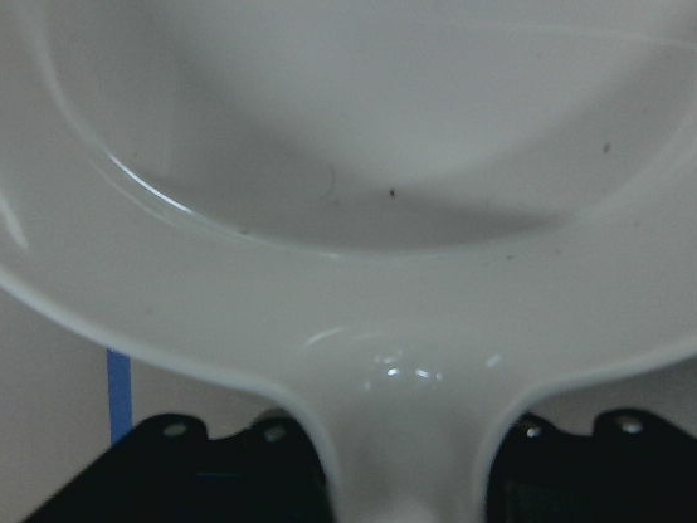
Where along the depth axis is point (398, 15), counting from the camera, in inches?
6.3 in
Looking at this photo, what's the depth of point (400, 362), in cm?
13.8 cm
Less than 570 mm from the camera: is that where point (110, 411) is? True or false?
True
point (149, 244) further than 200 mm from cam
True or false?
False
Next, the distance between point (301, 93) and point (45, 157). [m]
0.072 m
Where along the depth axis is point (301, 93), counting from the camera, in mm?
169 mm
